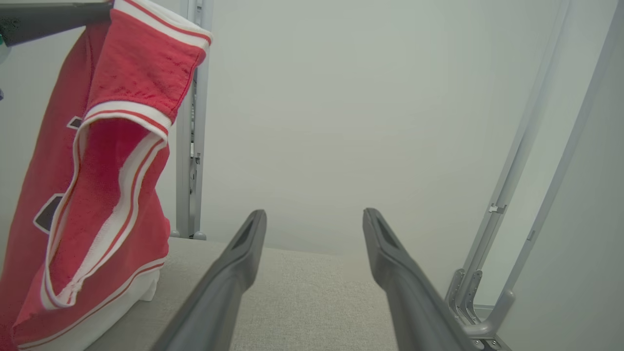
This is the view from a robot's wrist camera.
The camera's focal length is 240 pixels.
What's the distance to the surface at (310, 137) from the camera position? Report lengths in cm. 73 cm
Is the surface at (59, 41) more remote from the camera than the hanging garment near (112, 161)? yep
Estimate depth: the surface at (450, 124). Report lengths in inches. 29 in
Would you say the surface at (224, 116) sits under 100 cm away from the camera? yep
